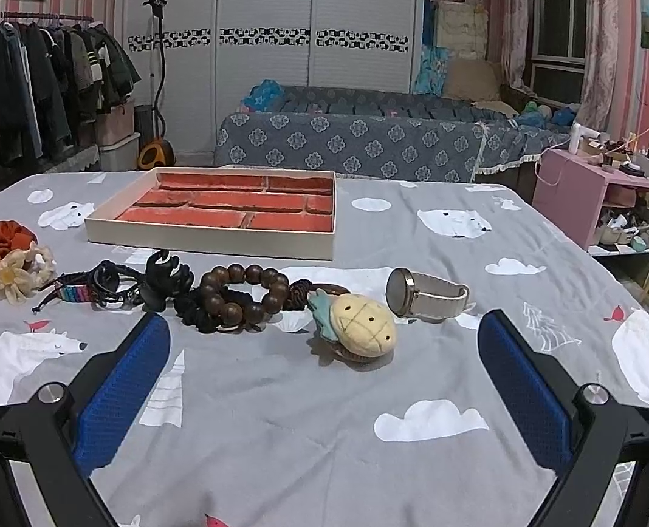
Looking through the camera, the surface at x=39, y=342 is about 26.6 centimetres away.
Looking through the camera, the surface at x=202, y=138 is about 348.9 centimetres away.
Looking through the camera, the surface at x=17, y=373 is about 22.8 centimetres away.
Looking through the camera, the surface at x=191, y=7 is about 282.9 centimetres away.
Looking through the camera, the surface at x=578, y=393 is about 6.6 centimetres away.
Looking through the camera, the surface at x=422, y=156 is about 169.4 centimetres away.
